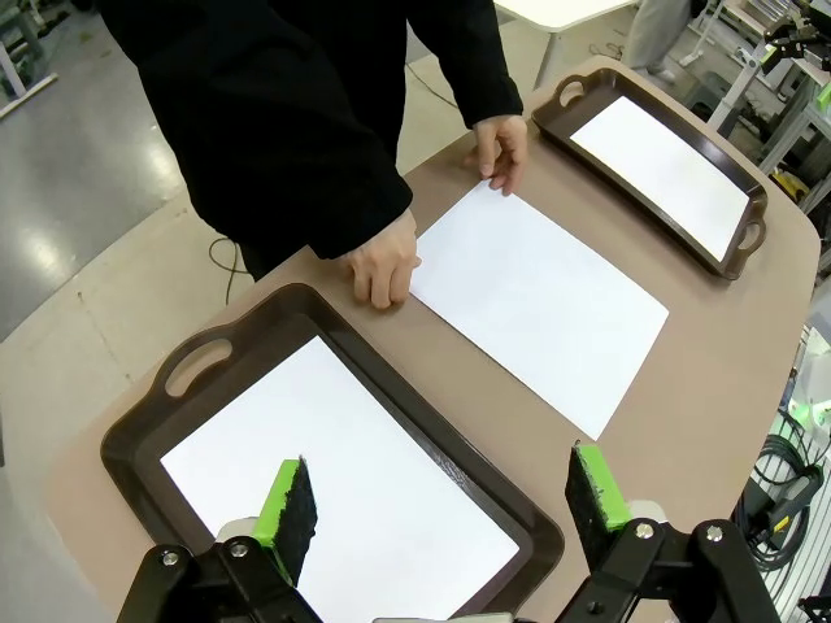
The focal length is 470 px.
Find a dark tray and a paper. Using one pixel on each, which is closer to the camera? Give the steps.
Dark tray: pixel (558, 120), depth: about 67.4 cm
Paper: pixel (561, 318), depth: about 52.7 cm
Depths: 52.7 < 67.4
Closer to the camera: paper
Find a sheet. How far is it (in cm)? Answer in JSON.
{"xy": [405, 545], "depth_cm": 40.4}
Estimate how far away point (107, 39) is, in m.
2.120
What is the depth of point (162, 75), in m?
0.331
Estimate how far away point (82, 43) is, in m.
2.104
